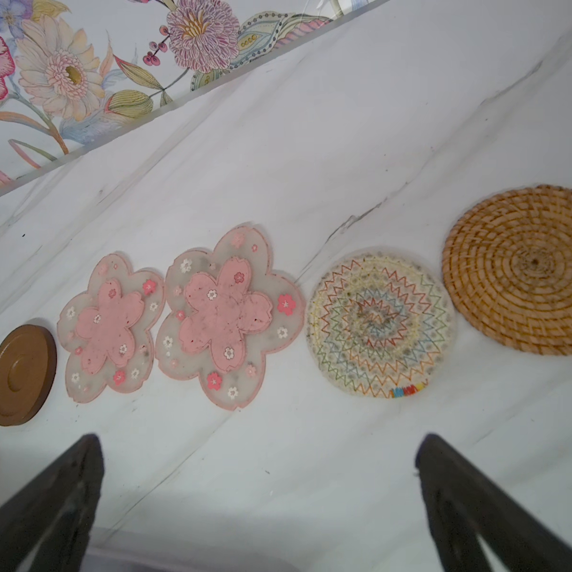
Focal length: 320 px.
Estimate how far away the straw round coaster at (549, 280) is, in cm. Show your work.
Actual span ≈ 10.6 cm
Opposite edges: (548, 186), (548, 354)
Span in the image = 354 − 186 = 168 px
Depth = focal length × actual span / span in the image = 320 × 10.6 / 168 = 20.2 cm
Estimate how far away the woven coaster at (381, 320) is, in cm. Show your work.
Actual span ≈ 10.1 cm
Opposite edges: (372, 396), (387, 254)
Span in the image = √((387 − 372)² + (396 − 254)²) = 143 px
Depth = focal length × actual span / span in the image = 320 × 10.1 / 143 = 22.6 cm
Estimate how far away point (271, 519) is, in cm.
23.5
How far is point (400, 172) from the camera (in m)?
0.270
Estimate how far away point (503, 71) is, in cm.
25.8
